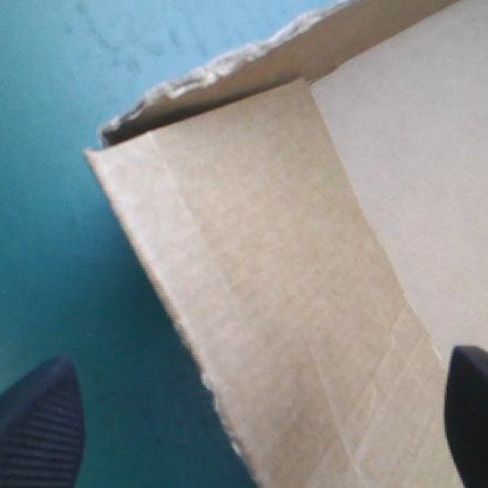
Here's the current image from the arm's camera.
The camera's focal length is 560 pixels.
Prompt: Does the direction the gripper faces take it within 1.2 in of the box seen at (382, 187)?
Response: No

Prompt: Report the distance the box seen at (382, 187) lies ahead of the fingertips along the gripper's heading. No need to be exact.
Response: 6 in

